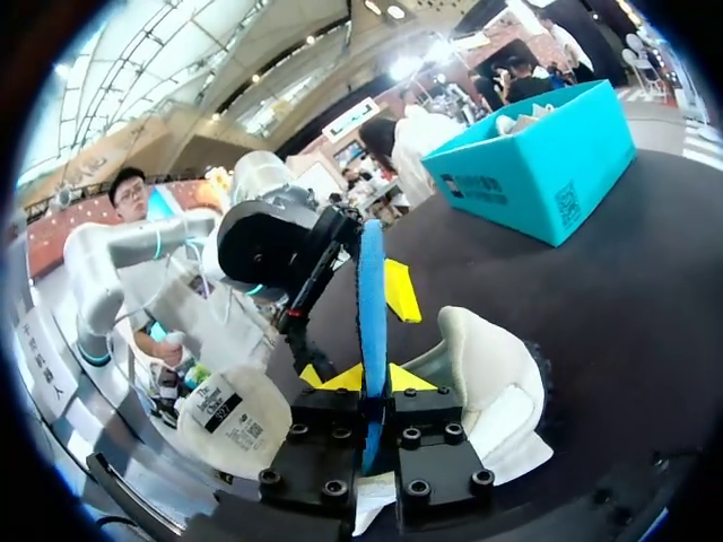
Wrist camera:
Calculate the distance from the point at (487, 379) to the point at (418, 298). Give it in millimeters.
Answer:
About 277 mm.
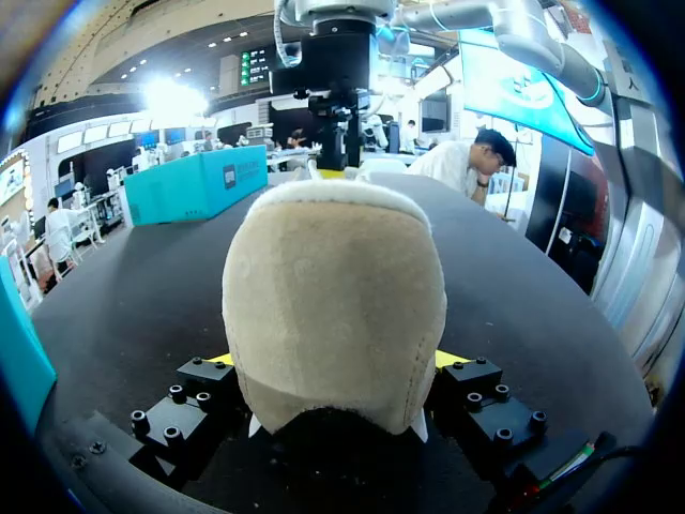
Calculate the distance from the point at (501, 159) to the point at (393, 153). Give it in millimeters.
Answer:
About 2748 mm.
